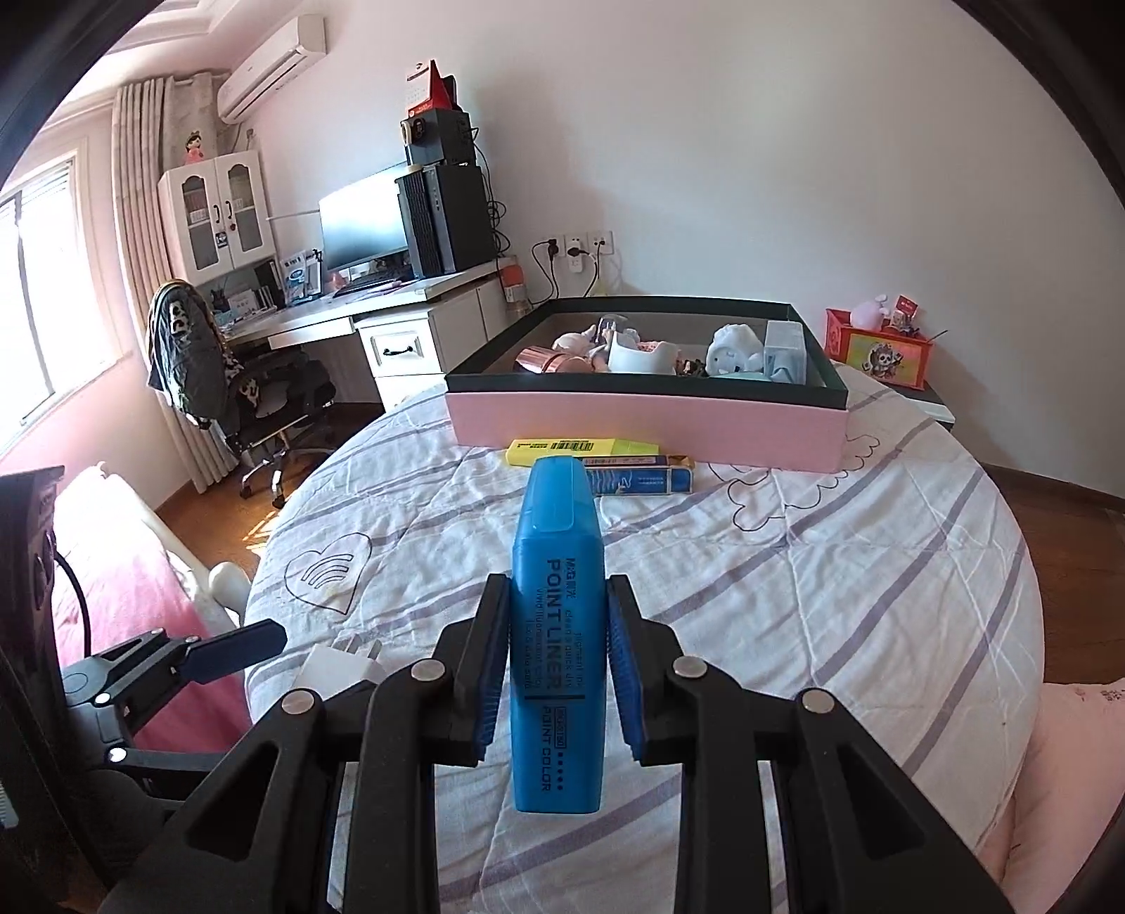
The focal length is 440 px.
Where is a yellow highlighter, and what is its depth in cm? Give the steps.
Location: (607, 448)
Edges: (506, 453), (658, 448)
Size in pixels = sqrt((658 - 506)^2 + (453 - 448)^2) = 152 px
True size: about 10.4 cm
Depth = focal length * true size / size in pixels = 440 * 10.4 / 152 = 30.1 cm
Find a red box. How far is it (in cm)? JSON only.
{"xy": [892, 356], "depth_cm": 95.7}
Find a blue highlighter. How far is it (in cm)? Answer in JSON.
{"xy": [560, 610], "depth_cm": 10.6}
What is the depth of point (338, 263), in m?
1.524
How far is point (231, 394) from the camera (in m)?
1.326
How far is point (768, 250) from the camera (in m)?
1.121
